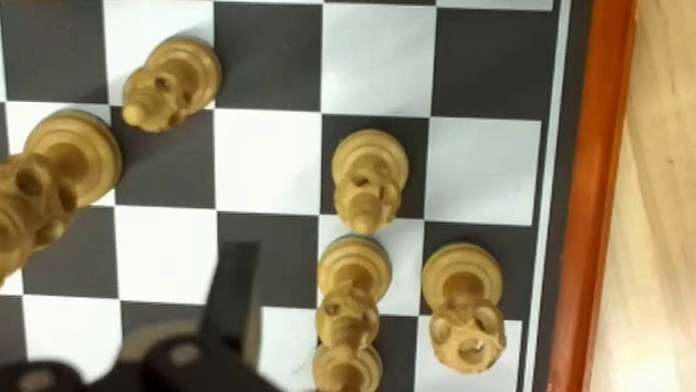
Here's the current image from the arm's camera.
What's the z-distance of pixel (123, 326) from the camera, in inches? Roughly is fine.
Pixel (123, 326) sits about 13 in away.
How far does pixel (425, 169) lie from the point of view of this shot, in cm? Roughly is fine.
That's 30 cm.
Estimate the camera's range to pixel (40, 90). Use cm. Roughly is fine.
30 cm or so.
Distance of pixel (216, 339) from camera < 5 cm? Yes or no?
No
